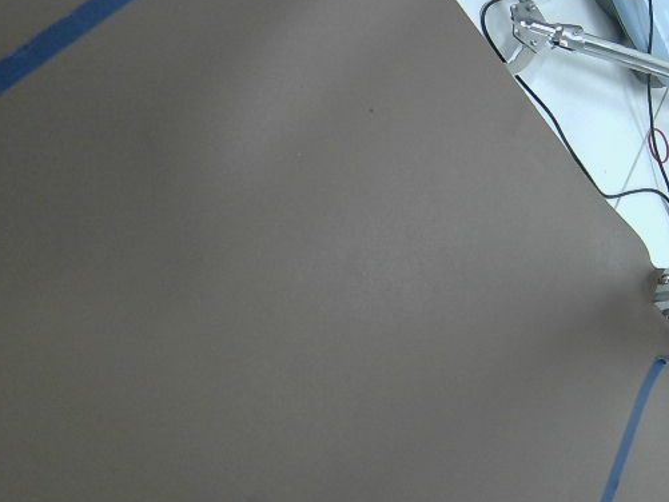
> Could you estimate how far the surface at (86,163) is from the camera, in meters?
That's 0.25 m.
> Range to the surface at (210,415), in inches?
The camera is 10 in from the surface at (210,415).
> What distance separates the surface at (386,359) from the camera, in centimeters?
Around 31 cm.
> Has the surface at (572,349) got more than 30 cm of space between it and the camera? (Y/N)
Y.
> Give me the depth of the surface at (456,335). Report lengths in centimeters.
Around 34 cm.
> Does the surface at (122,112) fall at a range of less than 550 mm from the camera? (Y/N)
Y.
